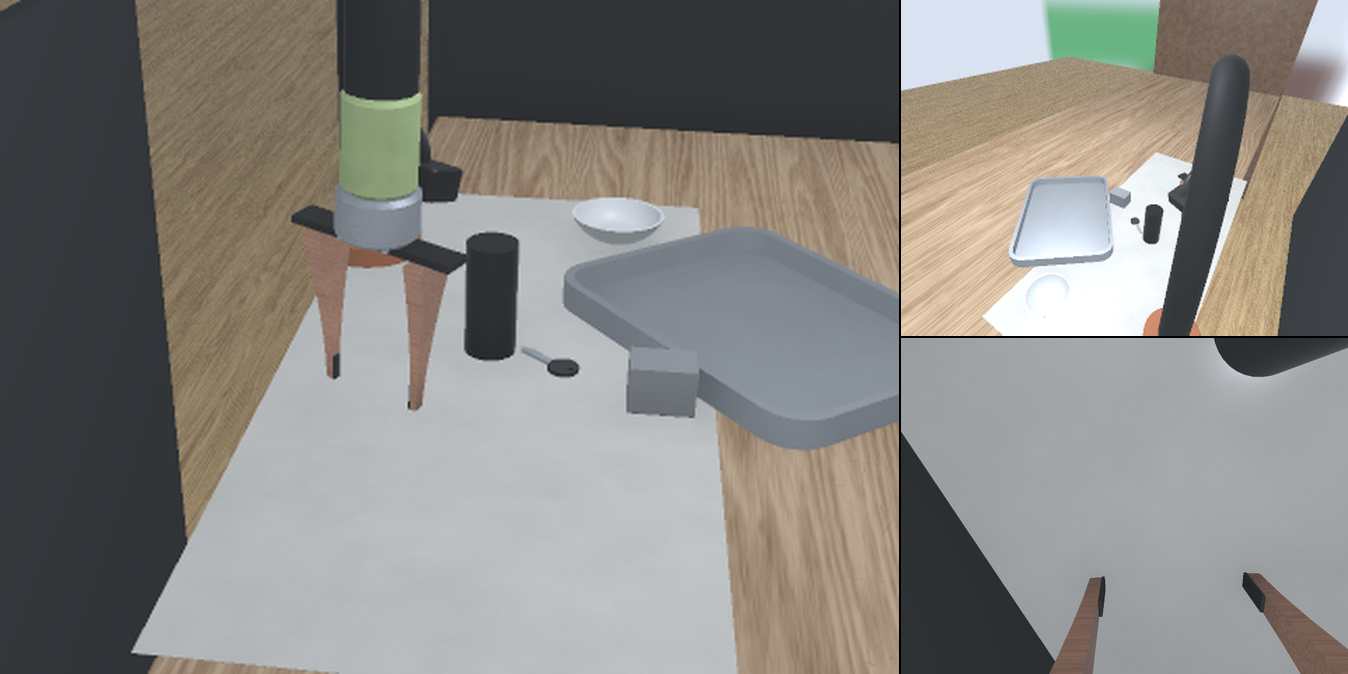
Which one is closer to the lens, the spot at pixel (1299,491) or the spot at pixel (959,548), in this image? The spot at pixel (1299,491).
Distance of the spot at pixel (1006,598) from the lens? 624 mm.
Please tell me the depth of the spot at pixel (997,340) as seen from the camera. 110 mm.
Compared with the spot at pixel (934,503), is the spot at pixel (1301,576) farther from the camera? No.
